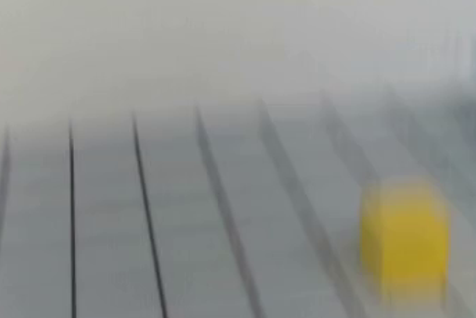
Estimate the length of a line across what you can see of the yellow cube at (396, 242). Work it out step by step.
Physical size ≈ 4.7 cm
Endpoints: (360, 242), (450, 242)
Size in pixels = 450 − 360 = 90 px
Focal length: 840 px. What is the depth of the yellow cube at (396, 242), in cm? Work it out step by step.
Distance from the camera = focal length × physical size / size in pixels = 840 × 4.7 / 90 = 43.9 cm
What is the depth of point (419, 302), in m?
0.446
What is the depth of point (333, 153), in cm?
60.5
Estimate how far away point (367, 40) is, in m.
0.649
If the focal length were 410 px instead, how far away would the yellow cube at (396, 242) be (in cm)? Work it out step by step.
Distance from the camera = focal length × physical size / size in pixels = 410 × 4.7 / 90 = 21.4 cm
